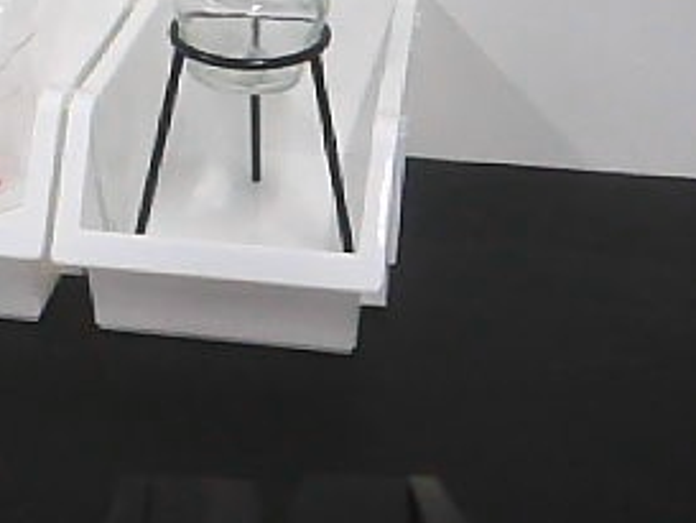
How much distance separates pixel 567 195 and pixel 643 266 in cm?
8.3

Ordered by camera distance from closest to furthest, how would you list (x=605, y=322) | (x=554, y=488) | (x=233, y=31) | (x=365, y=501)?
(x=365, y=501) < (x=554, y=488) < (x=233, y=31) < (x=605, y=322)

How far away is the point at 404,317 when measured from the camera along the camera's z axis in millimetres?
646

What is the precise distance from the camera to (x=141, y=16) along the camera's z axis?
26.80 inches

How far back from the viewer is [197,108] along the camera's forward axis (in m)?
0.705

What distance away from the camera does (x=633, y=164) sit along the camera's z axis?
789 mm

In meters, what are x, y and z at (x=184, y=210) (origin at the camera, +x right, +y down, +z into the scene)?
(-0.094, -0.029, 0.721)

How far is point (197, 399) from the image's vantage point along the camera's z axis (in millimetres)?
582

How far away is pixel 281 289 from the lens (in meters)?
0.590

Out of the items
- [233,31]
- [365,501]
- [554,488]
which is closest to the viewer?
[365,501]

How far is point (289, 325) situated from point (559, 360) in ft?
0.437

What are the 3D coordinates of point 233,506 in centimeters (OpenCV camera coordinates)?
(-1.0, 2.1, 10.7)

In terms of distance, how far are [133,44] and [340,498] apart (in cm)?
56.4

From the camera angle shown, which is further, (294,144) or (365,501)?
(294,144)

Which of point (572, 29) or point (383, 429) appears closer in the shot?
point (383, 429)

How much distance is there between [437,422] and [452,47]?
0.271m

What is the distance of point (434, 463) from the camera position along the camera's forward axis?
55.6 centimetres

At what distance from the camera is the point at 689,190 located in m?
0.775

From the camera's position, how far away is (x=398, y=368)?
2.004ft

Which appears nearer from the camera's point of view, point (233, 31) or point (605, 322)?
point (233, 31)

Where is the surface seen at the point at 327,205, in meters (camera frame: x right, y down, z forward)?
(-0.012, -0.032, 0.728)

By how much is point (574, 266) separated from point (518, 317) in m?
0.063

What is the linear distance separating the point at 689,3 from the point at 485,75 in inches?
4.78
